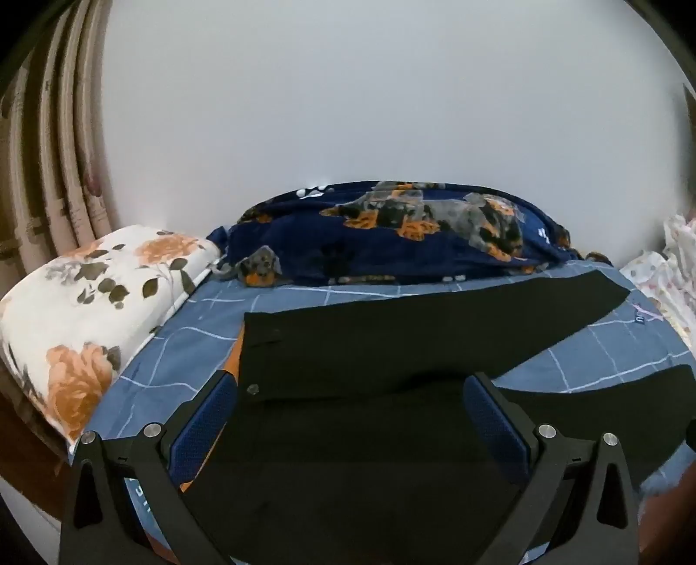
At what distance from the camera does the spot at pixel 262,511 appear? About 179 millimetres.
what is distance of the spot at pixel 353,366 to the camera About 314 millimetres.
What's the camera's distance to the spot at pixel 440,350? About 325 millimetres.
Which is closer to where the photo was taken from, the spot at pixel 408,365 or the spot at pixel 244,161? The spot at pixel 408,365.
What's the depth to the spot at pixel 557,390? About 260 millimetres.
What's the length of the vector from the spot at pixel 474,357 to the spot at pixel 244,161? About 665 millimetres.
